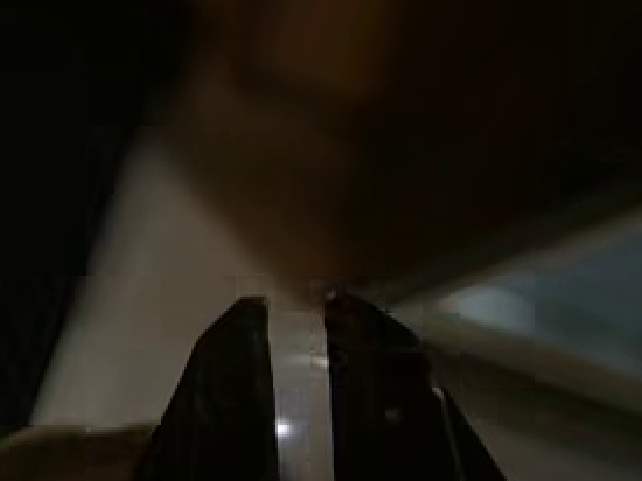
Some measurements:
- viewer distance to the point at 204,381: 88 millimeters
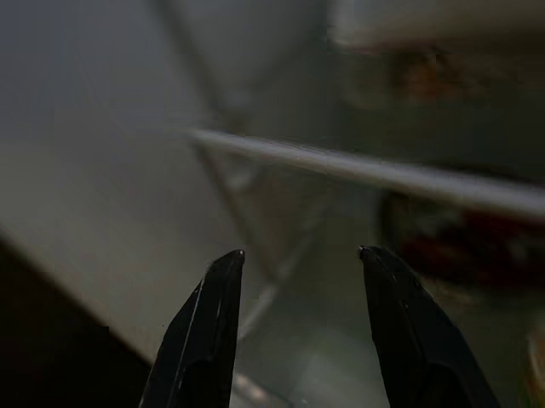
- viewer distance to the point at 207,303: 81 millimeters
